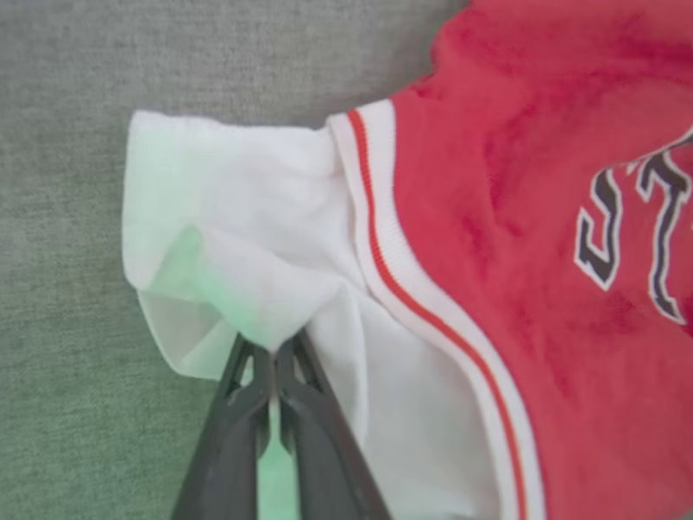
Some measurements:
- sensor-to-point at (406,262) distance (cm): 12
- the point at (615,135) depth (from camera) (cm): 16
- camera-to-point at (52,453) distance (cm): 10
